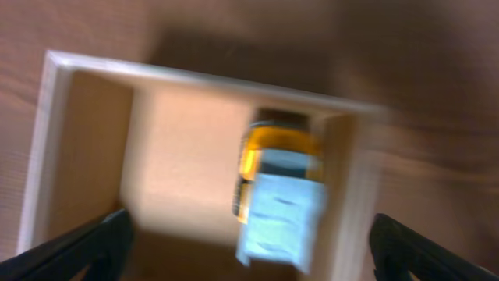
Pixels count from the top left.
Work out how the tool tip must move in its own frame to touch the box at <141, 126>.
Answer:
left 105 mm; down 20 mm; forward 159 mm
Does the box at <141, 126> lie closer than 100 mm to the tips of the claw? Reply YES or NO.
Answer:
NO
